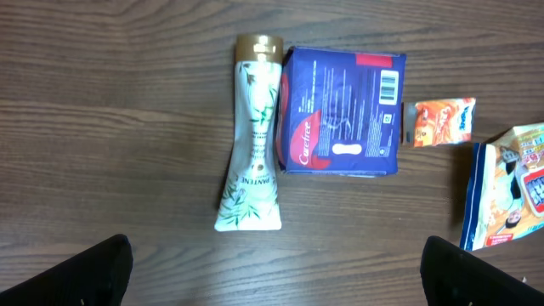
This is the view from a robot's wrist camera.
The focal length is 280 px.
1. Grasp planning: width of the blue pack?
Roughly 12.1cm.
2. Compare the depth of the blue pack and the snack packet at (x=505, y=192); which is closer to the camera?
The blue pack is closest.
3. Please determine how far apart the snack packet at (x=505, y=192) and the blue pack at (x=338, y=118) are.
My estimate is 23.6cm.
